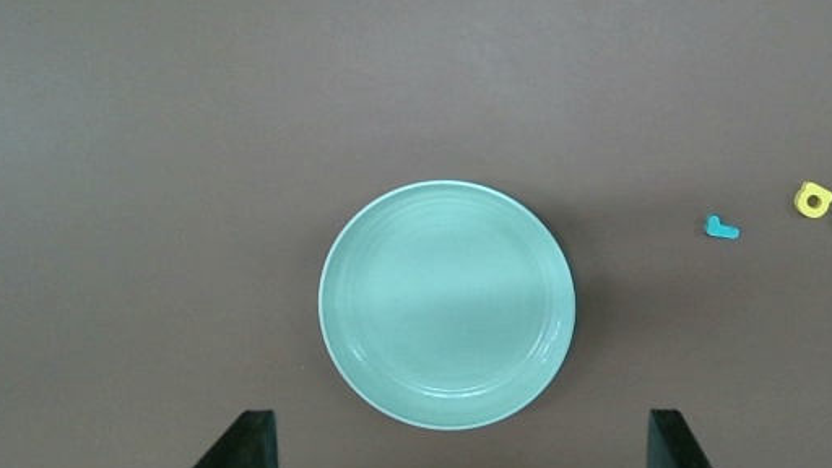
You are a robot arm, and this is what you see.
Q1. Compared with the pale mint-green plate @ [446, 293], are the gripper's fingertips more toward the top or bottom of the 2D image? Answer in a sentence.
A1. The gripper's fingertips are closer to the bottom edge than the pale mint-green plate @ [446, 293].

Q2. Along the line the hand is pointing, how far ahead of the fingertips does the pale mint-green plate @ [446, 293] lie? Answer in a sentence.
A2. Looking down the gripper's axis, the fingertips are behind the pale mint-green plate @ [446, 293] by 33 cm.

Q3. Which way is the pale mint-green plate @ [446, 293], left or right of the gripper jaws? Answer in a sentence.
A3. Compared with the jaws, the pale mint-green plate @ [446, 293] is off to the left.

